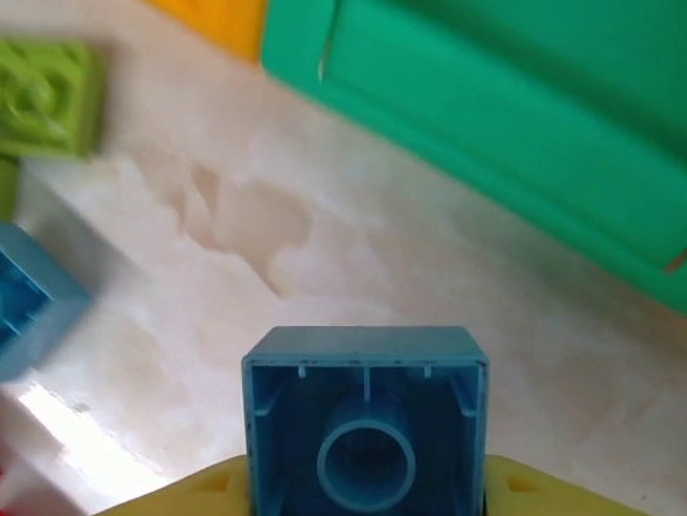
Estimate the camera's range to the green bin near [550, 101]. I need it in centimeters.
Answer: about 11.6 centimeters
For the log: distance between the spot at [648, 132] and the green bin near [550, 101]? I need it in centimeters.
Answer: about 5.6 centimeters
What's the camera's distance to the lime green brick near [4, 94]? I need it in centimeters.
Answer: about 16.3 centimeters
